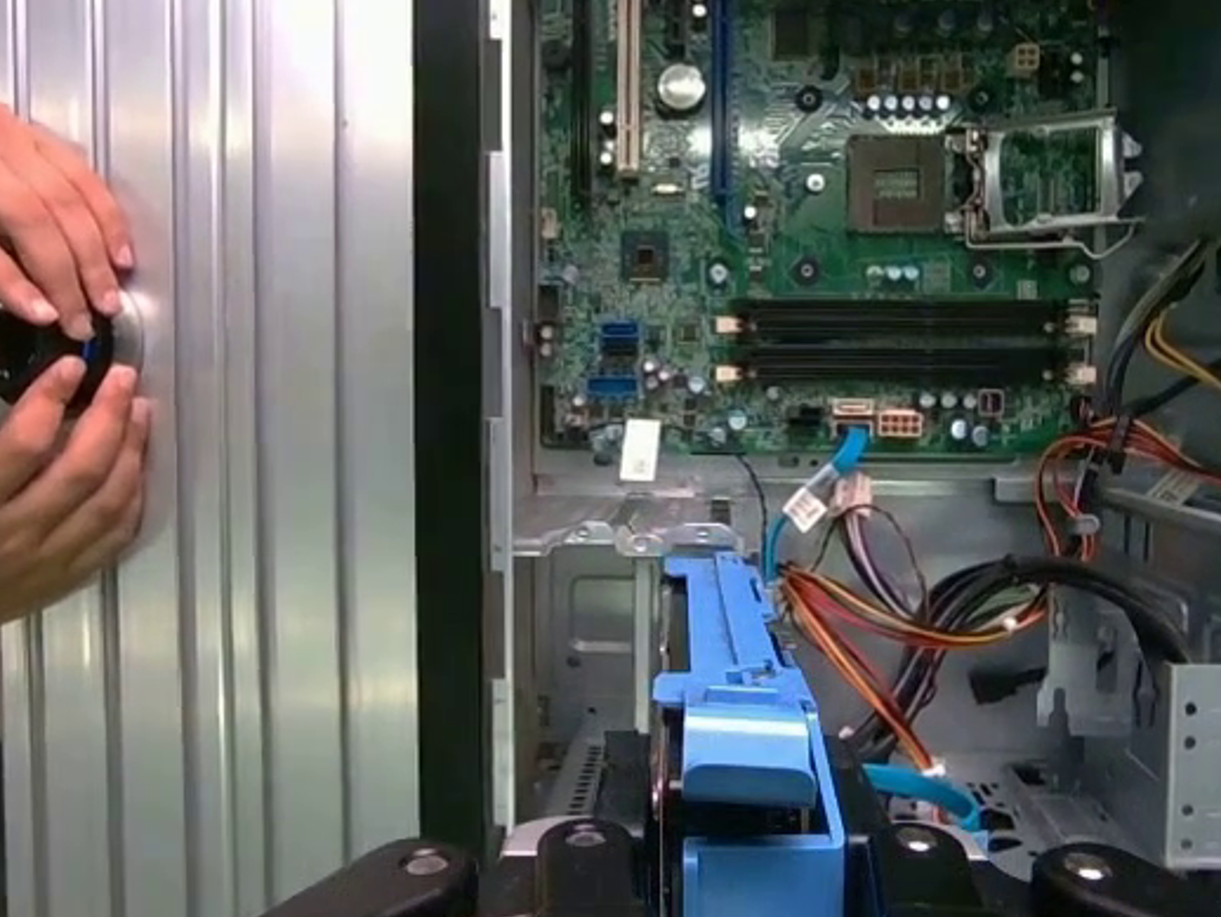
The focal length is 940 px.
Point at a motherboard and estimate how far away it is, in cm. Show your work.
Location: (835, 182)
Endpoints: (537, 174), (1122, 187)
Size in pixels = √((1122 - 537)² + (187 - 174)²) = 585 px
Actual size ≈ 24.6 cm
Distance = focal length × actual size / size in pixels = 940 × 24.6 / 585 = 39.5 cm
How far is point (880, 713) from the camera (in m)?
0.356
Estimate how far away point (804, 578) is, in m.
0.382
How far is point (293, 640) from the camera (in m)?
0.448
